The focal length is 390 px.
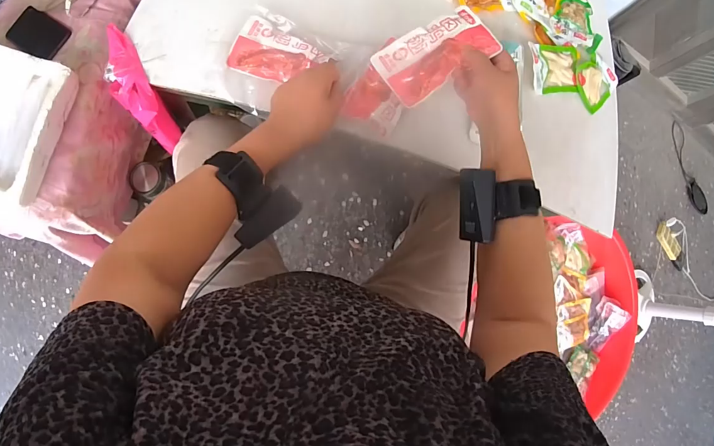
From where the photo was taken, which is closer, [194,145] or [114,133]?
[194,145]

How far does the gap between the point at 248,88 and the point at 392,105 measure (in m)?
0.177

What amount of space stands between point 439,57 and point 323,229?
1.895 feet

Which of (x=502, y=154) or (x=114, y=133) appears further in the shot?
(x=114, y=133)

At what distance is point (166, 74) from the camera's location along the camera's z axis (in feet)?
1.387

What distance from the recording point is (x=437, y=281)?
1.650 feet

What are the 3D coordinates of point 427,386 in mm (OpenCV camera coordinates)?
(44, 96, 211)

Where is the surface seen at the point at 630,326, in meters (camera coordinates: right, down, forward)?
(0.822, 0.280, 0.892)

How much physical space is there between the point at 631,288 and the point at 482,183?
2.964 ft

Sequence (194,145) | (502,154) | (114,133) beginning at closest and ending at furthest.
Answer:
(502,154)
(194,145)
(114,133)

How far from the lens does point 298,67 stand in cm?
44.1

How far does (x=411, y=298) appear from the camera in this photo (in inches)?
20.06

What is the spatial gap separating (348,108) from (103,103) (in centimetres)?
38.8

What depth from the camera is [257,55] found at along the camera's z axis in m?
0.439

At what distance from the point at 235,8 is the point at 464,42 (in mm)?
310

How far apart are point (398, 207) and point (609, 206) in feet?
1.777

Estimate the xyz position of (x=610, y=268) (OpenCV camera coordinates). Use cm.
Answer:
(75.8, 11.9, 95.4)

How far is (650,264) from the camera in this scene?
1135mm

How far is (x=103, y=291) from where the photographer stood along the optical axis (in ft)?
0.788

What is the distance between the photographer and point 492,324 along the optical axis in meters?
0.350

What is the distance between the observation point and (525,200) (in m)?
0.357

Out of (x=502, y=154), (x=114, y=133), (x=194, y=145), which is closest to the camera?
(x=502, y=154)
